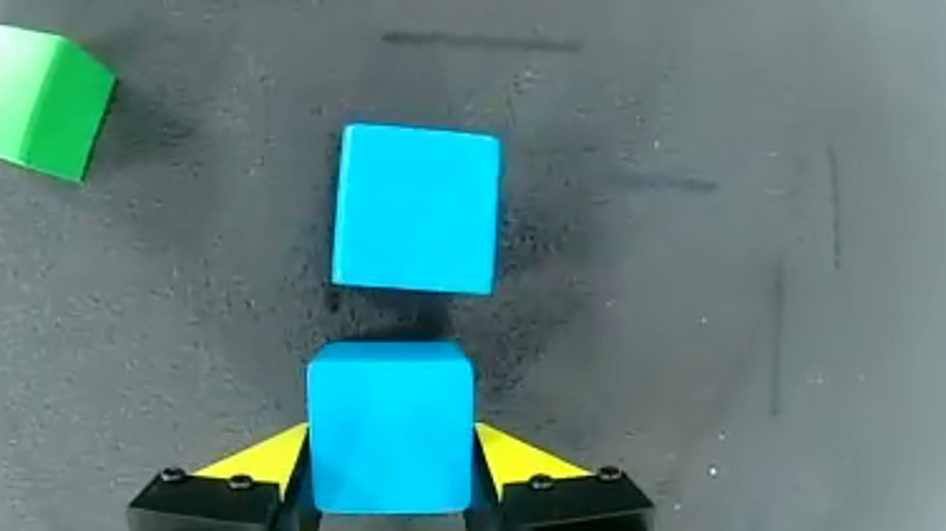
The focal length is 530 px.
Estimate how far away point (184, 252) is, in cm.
12.2
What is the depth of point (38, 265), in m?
0.12
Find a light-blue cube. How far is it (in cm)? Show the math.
Position in the image: (386, 401)
Edge pixels: (310, 429), (471, 429)
Apparent size = 471 - 310 = 161 px
Physical size ≈ 2.8 cm
Depth = focal length * physical size / apparent size = 530 * 2.8 / 161 = 9.2 cm
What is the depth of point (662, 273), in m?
0.13
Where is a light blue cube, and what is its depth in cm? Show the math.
Position in the image: (421, 192)
Edge pixels: (335, 203), (496, 213)
Apparent size = sqrt((496 - 335)^2 + (213 - 203)^2) = 161 px
Physical size ≈ 2.9 cm
Depth = focal length * physical size / apparent size = 530 * 2.9 / 161 = 9.5 cm
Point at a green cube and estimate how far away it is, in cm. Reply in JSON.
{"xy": [33, 94], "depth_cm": 9.2}
